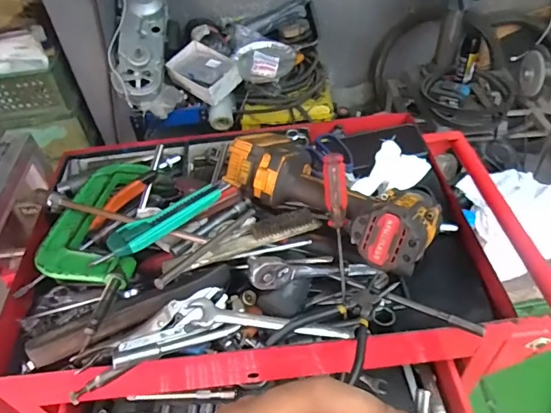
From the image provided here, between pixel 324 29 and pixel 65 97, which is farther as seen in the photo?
pixel 324 29

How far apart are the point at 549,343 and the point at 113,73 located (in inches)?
53.19

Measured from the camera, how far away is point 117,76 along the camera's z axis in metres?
1.377

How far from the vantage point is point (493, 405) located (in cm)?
136.4

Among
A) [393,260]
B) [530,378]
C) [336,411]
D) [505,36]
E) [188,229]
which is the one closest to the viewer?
[336,411]

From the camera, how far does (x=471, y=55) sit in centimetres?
137.7

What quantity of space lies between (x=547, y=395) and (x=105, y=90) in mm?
1709

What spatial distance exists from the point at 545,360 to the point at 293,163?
1274mm

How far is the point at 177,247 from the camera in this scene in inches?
20.49

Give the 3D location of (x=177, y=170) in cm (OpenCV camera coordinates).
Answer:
(-17.0, -6.3, 75.9)

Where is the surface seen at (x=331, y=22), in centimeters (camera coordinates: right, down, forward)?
(22.8, -75.8, 182.3)

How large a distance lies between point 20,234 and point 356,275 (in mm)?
639

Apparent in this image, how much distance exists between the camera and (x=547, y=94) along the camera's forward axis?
4.827 ft

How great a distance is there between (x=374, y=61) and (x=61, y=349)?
1777 mm

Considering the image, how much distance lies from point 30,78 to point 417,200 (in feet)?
4.403

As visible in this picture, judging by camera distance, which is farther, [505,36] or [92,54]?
[505,36]

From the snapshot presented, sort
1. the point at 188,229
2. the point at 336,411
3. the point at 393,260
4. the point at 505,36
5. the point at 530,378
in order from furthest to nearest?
1. the point at 505,36
2. the point at 530,378
3. the point at 188,229
4. the point at 393,260
5. the point at 336,411

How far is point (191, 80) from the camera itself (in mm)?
1429

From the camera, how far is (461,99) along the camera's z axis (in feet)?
4.653

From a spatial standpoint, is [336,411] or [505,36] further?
[505,36]

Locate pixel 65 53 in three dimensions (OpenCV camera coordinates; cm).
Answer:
(-68.0, -49.7, 142.0)

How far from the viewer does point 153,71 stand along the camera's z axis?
1.390 meters

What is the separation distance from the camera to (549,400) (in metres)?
1.324
